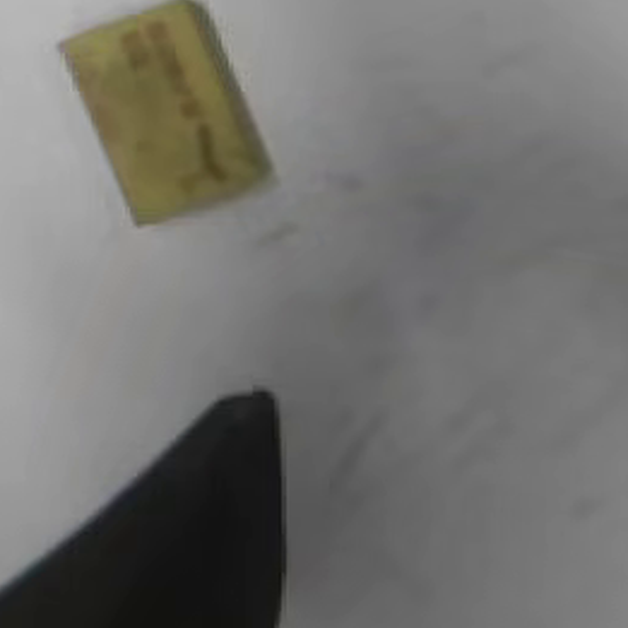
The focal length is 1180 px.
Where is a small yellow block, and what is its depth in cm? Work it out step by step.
Location: (160, 92)
Edge pixels: (128, 19), (207, 202)
Size in the image = sqrt((207 - 128)**2 + (202 - 19)**2) = 199 px
Actual size ~ 3.1 cm
Depth = focal length * actual size / size in the image = 1180 * 3.1 / 199 = 18.4 cm
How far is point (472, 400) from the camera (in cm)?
20.8
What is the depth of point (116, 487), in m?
0.197
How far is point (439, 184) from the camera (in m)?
0.205
